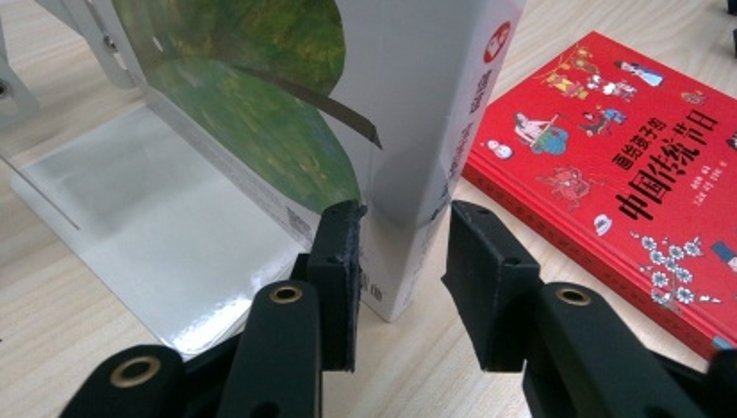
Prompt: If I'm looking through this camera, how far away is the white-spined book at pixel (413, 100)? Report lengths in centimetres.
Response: About 7cm.

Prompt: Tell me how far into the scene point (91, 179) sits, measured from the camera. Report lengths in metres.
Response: I'd estimate 0.18m.

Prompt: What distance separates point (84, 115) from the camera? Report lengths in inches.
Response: It's roughly 8in from the lens.

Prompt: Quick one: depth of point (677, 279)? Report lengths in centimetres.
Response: 16cm from the camera.

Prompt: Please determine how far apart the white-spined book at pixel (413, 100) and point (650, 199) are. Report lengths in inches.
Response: roughly 7in

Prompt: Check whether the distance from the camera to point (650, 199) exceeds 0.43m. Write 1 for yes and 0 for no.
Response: 0

